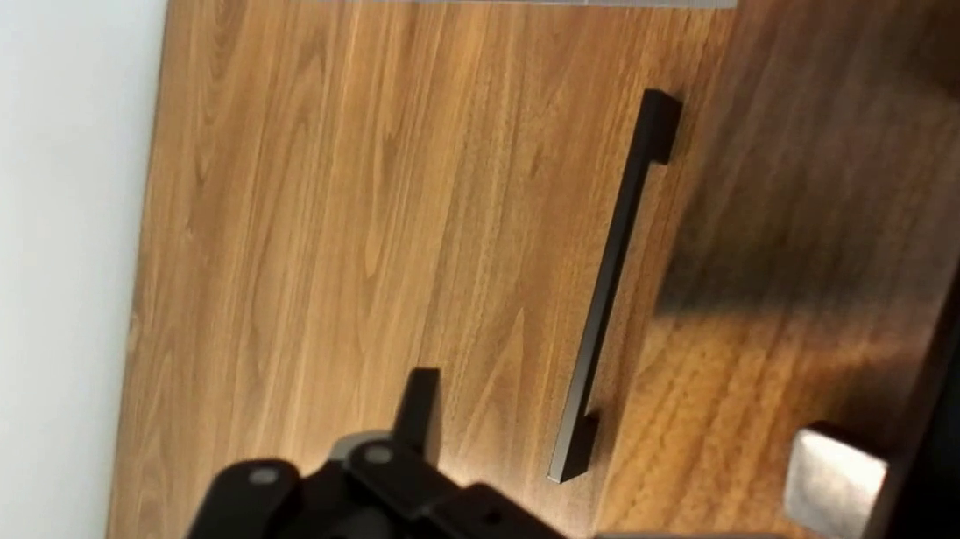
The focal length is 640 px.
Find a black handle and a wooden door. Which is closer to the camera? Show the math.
Black handle: pixel (605, 288), depth ≈ 34.4 cm
Wooden door: pixel (319, 220), depth ≈ 51.6 cm
Comparison: 34.4 < 51.6
Closer to the camera: black handle
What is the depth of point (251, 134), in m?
0.562
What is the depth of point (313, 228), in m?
0.522
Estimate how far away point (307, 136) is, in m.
0.523
